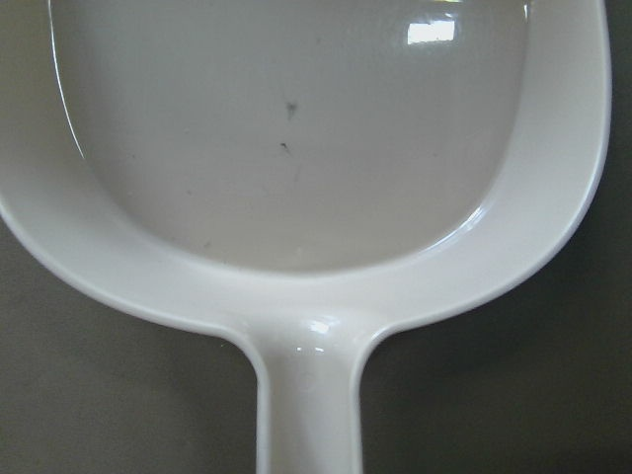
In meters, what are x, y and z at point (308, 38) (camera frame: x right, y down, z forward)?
(-0.003, -0.087, 0.199)

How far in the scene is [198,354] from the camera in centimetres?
19.3

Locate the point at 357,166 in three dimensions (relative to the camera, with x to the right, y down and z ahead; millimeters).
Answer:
(18, -32, 200)

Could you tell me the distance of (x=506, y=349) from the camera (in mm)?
206

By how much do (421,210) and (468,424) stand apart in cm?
9.7

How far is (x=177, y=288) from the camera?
18.2 cm

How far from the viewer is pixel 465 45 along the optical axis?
20.6 centimetres

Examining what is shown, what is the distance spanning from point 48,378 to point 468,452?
0.593 ft

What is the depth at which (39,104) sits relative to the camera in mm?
183

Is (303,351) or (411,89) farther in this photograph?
(411,89)

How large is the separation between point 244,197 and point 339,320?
0.065m

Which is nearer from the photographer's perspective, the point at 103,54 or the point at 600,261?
the point at 103,54

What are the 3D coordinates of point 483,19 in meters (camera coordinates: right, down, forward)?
(0.075, -0.100, 0.207)

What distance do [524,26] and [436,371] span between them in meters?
0.161

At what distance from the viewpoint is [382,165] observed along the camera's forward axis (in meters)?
0.201

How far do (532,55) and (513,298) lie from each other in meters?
0.110

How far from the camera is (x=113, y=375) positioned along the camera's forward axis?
0.621 ft

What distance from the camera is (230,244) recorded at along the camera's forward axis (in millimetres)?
193

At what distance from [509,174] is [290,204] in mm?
99

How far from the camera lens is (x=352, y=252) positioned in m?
0.199

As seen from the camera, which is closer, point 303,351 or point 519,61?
point 303,351
